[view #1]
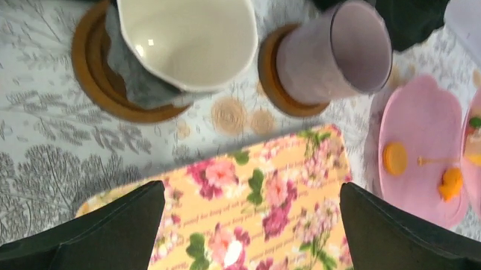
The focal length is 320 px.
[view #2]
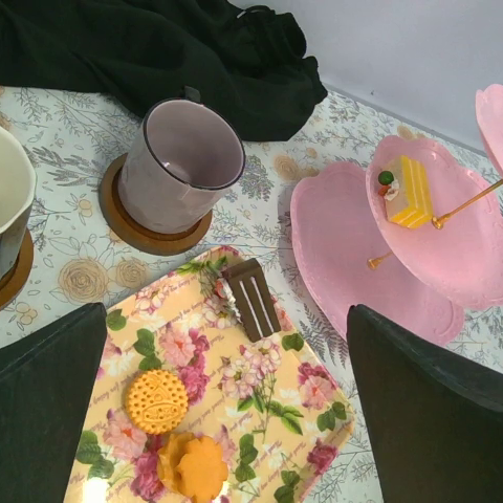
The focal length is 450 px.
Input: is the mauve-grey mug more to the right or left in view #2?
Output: left
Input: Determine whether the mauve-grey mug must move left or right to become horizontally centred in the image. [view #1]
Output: left
